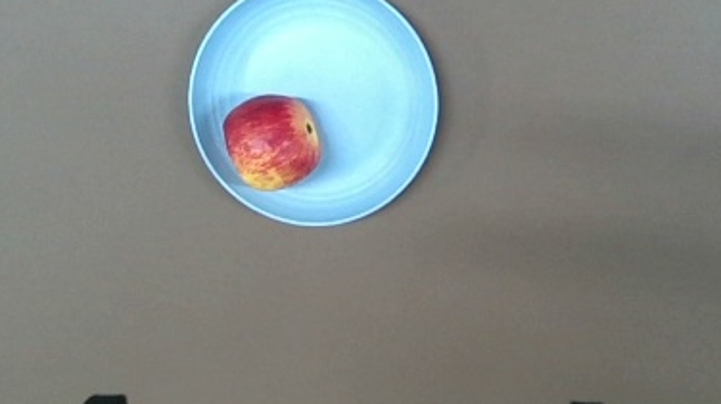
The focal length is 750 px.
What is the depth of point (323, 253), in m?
0.645
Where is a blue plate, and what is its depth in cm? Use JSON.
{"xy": [319, 41], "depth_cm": 60.0}
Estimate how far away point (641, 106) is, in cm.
61.5
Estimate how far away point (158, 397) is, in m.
0.675
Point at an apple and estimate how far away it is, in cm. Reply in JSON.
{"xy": [271, 138], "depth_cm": 55.2}
